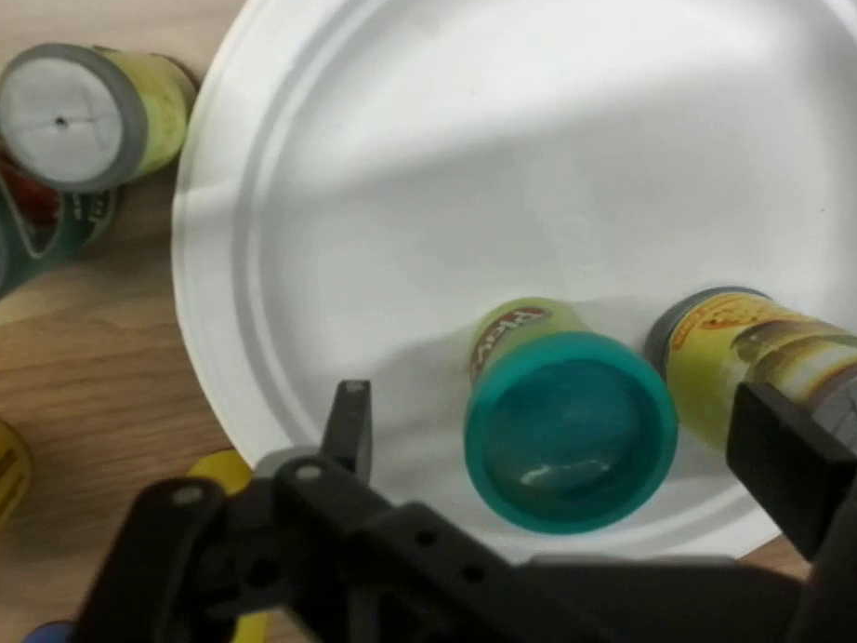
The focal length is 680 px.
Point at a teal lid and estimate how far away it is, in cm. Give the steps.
Location: (573, 421)
Opposite edges: (470, 474), (667, 392)
Span in pixels = √((667 − 470)² + (474 − 392)²) = 213 px
Physical span ≈ 4.9 cm
Depth = focal length × physical span / span in pixels = 680 × 4.9 / 213 = 15.6 cm
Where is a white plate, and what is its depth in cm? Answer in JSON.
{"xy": [605, 141], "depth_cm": 18.8}
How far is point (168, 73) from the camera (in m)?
0.161
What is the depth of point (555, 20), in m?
0.176
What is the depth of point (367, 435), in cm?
13.9
